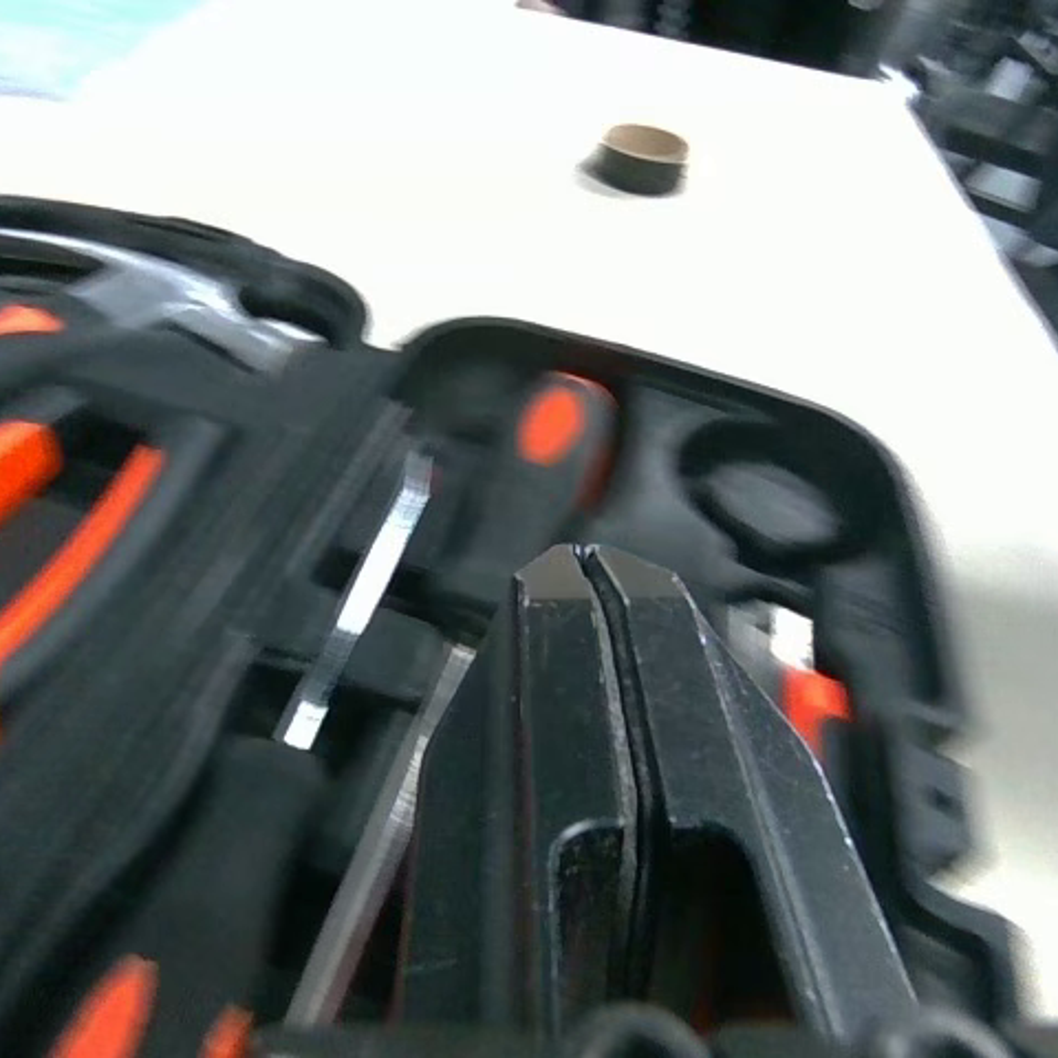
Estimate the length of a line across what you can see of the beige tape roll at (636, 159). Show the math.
Physical size ≈ 4.2 cm
Opposite edges: (595, 152), (684, 167)
Size in the image = sqrt((684 - 595)^2 + (167 - 152)^2) = 90 px
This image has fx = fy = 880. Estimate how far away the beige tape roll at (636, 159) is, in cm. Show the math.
Depth = focal length * physical size / size in the image = 880 * 4.2 / 90 = 41.1 cm
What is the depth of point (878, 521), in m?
0.213
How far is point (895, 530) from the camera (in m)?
0.207
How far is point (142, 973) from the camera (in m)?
0.112
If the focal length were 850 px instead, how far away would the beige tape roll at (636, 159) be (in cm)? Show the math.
Depth = focal length * physical size / size in the image = 850 * 4.2 / 90 = 39.7 cm
